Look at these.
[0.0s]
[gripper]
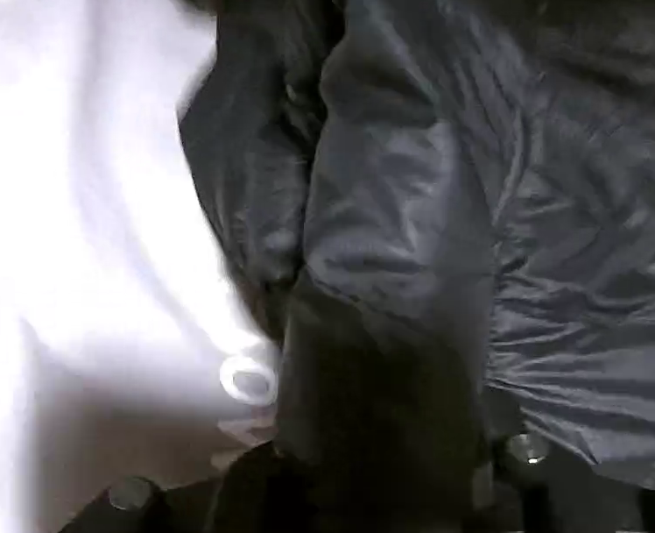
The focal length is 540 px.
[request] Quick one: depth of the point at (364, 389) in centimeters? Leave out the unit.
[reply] 10.0
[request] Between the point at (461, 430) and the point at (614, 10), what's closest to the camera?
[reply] point at (461, 430)
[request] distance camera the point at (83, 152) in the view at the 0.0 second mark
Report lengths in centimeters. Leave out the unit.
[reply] 15.8
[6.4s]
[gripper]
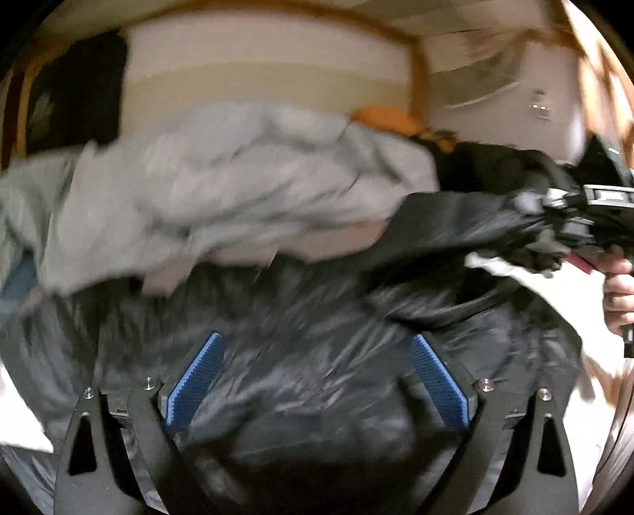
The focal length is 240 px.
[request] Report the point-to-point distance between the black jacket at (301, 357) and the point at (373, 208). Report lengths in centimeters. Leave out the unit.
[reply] 41.6
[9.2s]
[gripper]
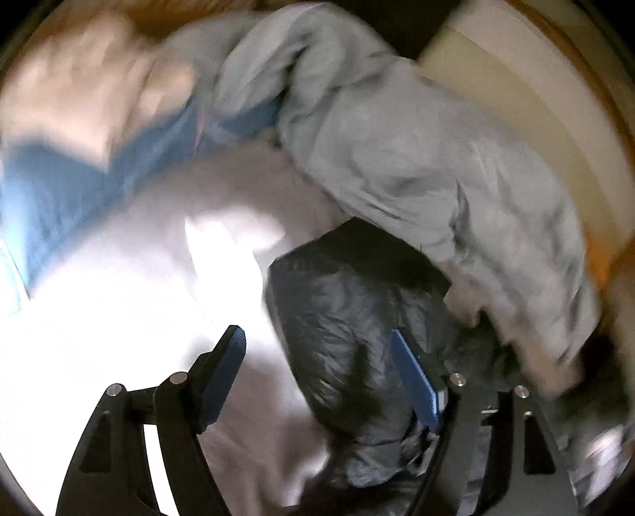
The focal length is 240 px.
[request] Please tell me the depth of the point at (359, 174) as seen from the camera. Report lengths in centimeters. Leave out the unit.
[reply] 36.7
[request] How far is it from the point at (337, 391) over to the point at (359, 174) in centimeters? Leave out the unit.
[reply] 31.6
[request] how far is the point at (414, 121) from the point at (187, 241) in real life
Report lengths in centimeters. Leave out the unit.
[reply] 43.5
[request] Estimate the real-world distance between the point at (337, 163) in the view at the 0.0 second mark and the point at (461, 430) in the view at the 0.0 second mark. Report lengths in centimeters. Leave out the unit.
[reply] 6.8
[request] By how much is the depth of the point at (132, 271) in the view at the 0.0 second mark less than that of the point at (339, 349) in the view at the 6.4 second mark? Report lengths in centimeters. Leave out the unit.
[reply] 7.1
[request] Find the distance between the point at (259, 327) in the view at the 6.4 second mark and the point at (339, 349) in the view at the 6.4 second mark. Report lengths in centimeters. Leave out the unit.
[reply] 8.4
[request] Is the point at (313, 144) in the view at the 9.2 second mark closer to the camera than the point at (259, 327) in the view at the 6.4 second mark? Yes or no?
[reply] no
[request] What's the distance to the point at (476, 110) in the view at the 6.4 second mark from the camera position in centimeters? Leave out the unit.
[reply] 79.0
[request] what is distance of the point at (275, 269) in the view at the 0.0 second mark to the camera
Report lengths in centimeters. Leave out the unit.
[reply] 13.6
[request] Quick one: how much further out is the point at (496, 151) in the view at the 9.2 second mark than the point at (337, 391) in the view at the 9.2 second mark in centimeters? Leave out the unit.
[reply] 19.3
